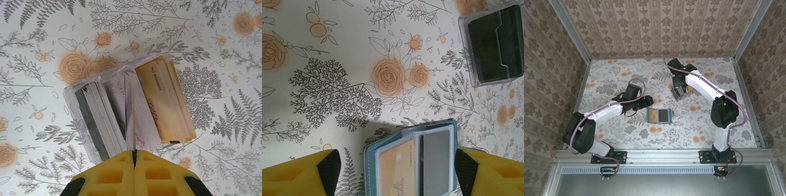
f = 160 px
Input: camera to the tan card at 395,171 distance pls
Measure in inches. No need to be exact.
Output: 6
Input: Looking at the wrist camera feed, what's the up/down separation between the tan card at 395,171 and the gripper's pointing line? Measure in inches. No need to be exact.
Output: down by 2
